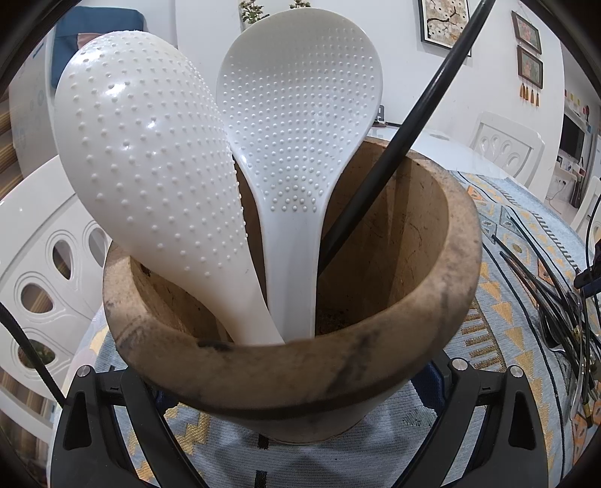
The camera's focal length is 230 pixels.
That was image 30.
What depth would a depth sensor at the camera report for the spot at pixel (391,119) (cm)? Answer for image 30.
I'd estimate 79.4cm.
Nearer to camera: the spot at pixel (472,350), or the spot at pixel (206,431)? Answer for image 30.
That's the spot at pixel (206,431).
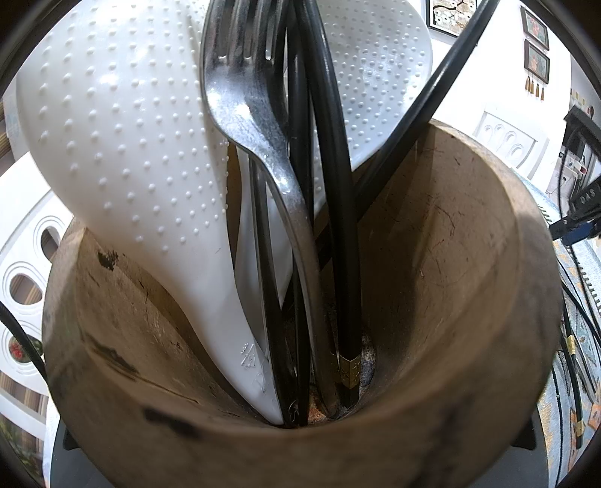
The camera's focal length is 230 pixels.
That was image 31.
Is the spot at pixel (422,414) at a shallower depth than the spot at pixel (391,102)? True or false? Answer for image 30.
true
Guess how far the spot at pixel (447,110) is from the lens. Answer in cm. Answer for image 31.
I'd estimate 70.5cm.
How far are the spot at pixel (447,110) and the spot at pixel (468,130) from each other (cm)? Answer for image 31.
My estimate is 13.6cm.
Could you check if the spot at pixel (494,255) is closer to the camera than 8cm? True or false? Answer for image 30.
false
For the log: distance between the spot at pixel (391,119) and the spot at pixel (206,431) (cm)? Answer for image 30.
Approximately 104.2cm.
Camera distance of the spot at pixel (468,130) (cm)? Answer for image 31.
About 65.7cm.
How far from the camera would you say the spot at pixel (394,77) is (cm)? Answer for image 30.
Its depth is about 67.1cm.
